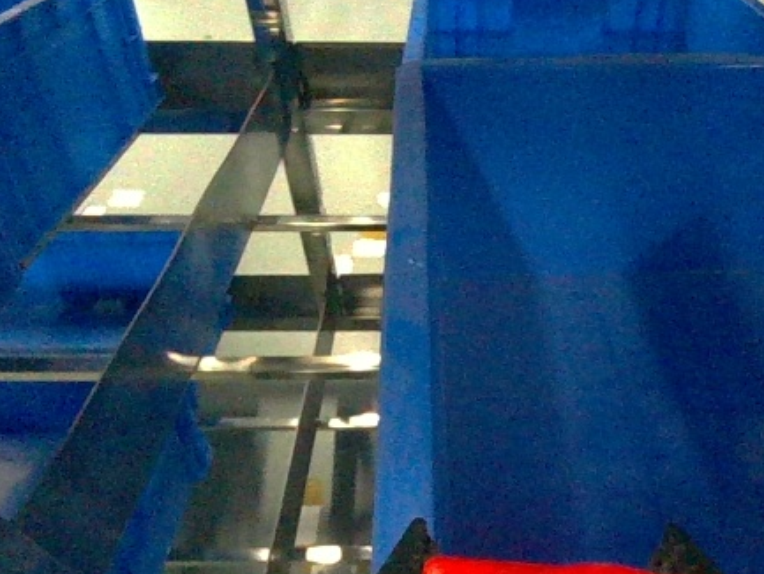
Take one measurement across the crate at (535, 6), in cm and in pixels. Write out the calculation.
Actual span: about 33.4 cm
Edge pixels: (413, 8), (757, 3)
Apparent span = sqrt((757 - 413)^2 + (8 - 3)^2) = 344 px
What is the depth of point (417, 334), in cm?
26.5
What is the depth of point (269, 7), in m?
0.812
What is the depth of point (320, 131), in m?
0.920
